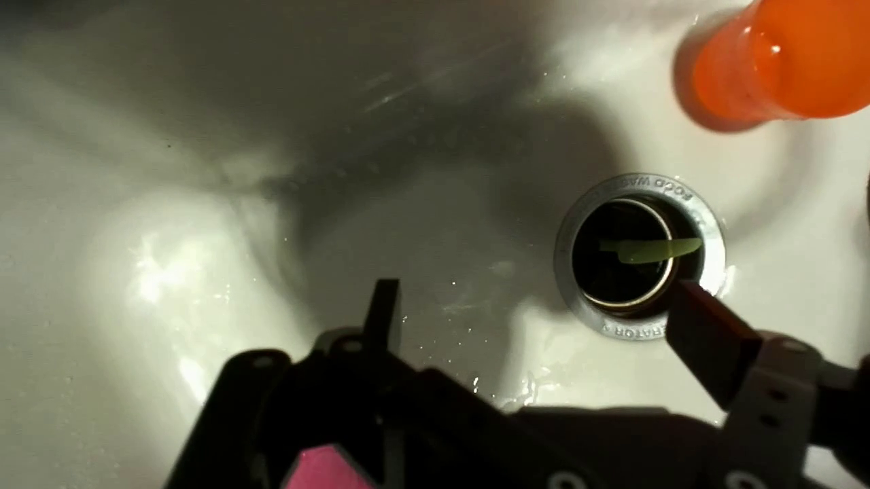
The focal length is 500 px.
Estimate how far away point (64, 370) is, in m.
0.28
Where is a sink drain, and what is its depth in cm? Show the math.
Location: (569, 262)
Edge pixels: (568, 306), (705, 202)
Size in pixels = sqrt((705 - 568)**2 + (306 - 202)**2) = 172 px
True size ~ 11.3 cm
Depth = focal length * true size / size in pixels = 500 * 11.3 / 172 = 32.8 cm
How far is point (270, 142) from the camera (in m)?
0.33
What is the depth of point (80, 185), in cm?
32.3
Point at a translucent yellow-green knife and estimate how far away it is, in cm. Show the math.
Location: (652, 251)
Edge pixels: (605, 252), (697, 250)
Size in pixels = sqrt((697 - 605)**2 + (252 - 250)**2) = 92 px
True size ~ 5.8 cm
Depth = focal length * true size / size in pixels = 500 * 5.8 / 92 = 31.5 cm
